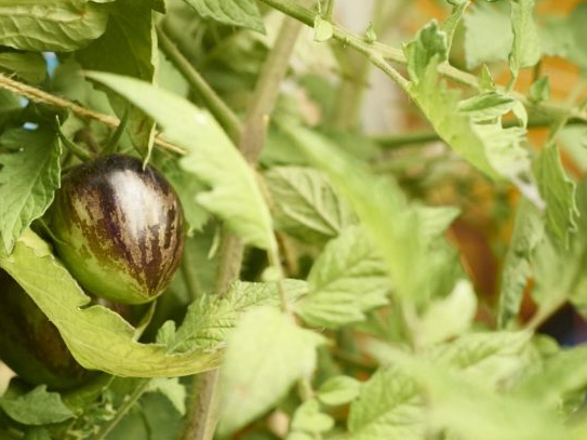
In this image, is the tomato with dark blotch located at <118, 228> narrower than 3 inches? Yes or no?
Yes
